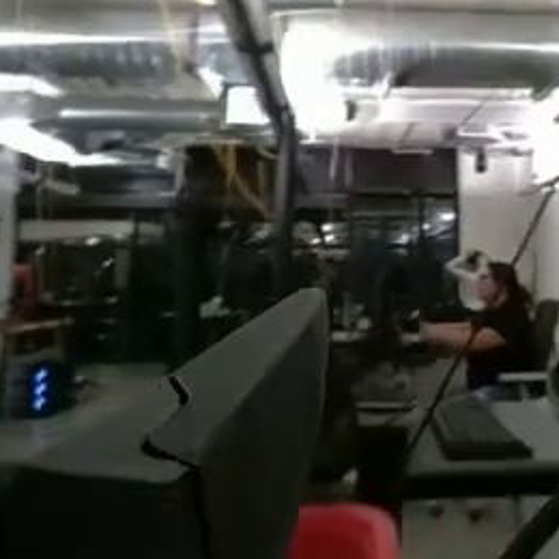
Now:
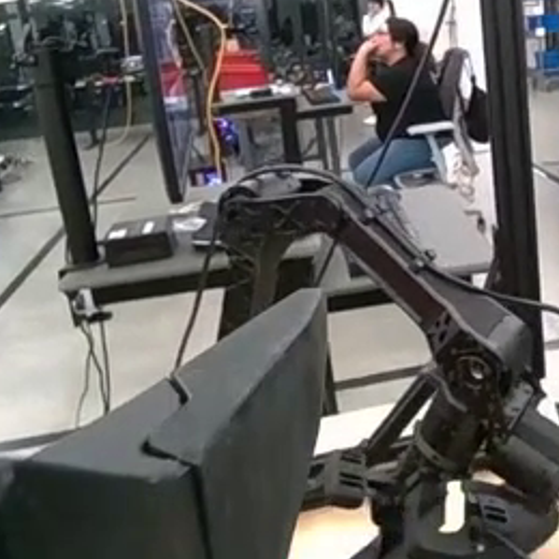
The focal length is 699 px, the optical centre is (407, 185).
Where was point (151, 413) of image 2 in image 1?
on the gripper
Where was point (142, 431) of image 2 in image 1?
on the gripper
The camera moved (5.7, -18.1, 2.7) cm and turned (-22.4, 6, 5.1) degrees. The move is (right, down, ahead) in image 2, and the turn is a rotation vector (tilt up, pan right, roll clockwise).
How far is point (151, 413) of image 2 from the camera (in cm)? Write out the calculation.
Same point in image 1: it moves with the camera, so can't triangulate
Estimated depth ≈ 6.6 cm
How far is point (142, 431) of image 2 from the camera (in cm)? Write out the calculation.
Same point in image 1: it moves with the camera, so can't triangulate
Estimated depth ≈ 6.3 cm
